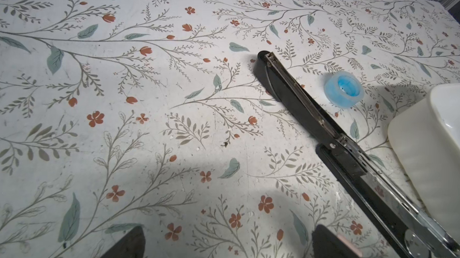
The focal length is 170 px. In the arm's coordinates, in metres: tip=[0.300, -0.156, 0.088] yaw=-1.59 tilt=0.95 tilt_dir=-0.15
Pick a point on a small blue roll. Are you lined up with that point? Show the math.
Small blue roll: pixel (343, 89)
Where the gripper would land, going straight down: (212, 234)
Offset right in the picture ≈ 0.193 m
Offset up in the picture ≈ 0.182 m
Picture right, in the arm's axes = (cos(yaw), sin(yaw)) = (cos(-1.59), sin(-1.59)) = (-0.019, -1.000)
Picture up, in the arm's axes = (-sin(yaw), cos(yaw)) = (1.000, -0.019)
Move = offset right × picture right + offset up × picture up = 0.193 × (-0.019, -1.000) + 0.182 × (1.000, -0.019) = (0.178, -0.196) m
New position = tip + move = (0.300, -0.156) + (0.178, -0.196) = (0.478, -0.352) m
Distance to move = √(0.178² + (-0.196)²) = 0.265 m
Lined up (within 0.02 m)? 0.265 ≥ 0.02, so no
